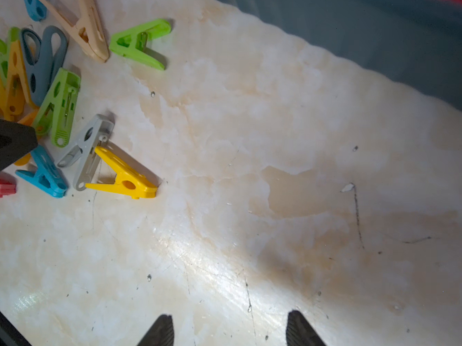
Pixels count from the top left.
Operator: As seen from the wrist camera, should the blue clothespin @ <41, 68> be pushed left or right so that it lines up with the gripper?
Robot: Right.
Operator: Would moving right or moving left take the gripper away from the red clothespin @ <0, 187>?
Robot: Right.
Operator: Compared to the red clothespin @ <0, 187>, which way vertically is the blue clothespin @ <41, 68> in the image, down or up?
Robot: Up.
